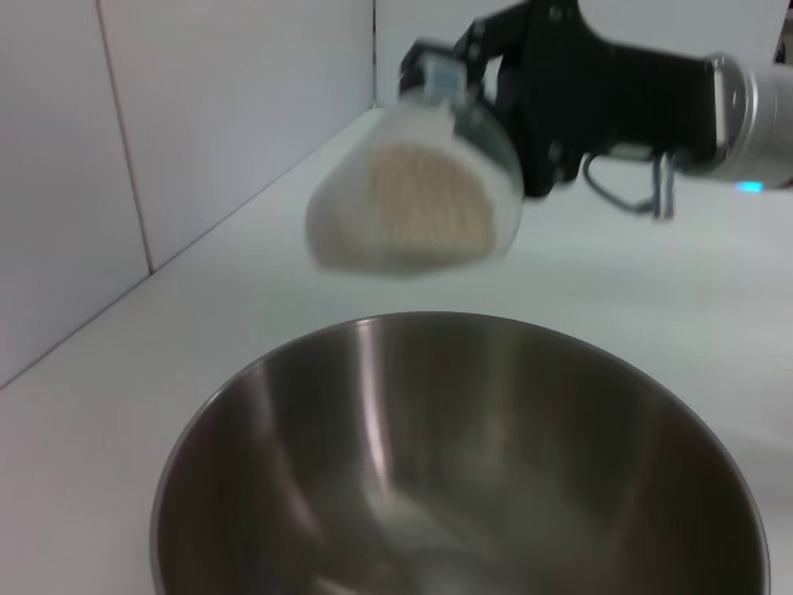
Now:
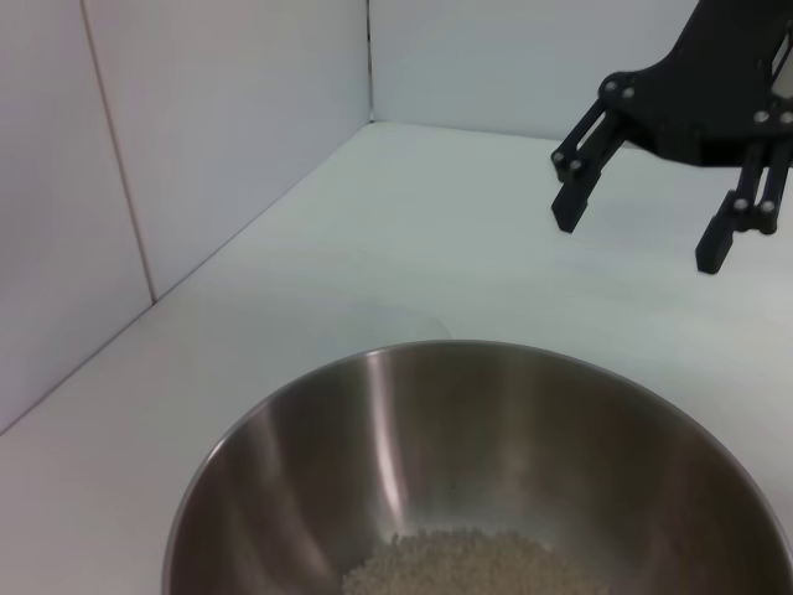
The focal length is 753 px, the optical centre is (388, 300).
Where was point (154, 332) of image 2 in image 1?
[150, 302]
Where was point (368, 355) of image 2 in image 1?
[359, 323]
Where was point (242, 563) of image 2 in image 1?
[232, 512]
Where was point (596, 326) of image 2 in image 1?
[581, 312]
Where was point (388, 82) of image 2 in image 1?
[388, 71]
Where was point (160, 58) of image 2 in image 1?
[167, 33]
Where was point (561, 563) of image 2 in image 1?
[537, 527]
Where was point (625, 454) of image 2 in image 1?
[602, 424]
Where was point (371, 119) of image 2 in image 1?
[372, 106]
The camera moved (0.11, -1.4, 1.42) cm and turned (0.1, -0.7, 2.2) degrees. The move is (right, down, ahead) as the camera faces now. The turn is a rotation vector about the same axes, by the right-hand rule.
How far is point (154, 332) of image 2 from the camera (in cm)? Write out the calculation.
In image 1: (150, 302)
Lens distortion: small
Corrected for the turn = (150, 302) rotated by (-0.1, 0.7, -2.2) degrees = (160, 312)
Shift in y = 312 − 332 = -20 px
Pixels from centre = 312 − 300 = 12 px
Depth = (focal length × move down − pixels from centre × move ahead) ÷ shift = (753 × (-1.4) − 12 × 1.42) ÷ (-20) = (-1054.2 − 17.04) ÷ (-20) = -1071.24 ÷ (-20) = 53.6 cm
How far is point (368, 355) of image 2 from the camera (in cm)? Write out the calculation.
In image 1: (359, 323)
Lens distortion: small
Corrected for the turn = (359, 323) rotated by (-0.1, 0.7, -2.2) degrees = (369, 325)
Shift in y = 325 − 355 = -30 px
Pixels from centre = 325 − 300 = 25 px
Depth = (focal length × move down − pixels from centre × move ahead) ÷ shift = (753 × (-1.4) − 25 × 1.42) ÷ (-30) = (-1054.2 − 35.5) ÷ (-30) = -1089.7 ÷ (-30) = 36.3 cm
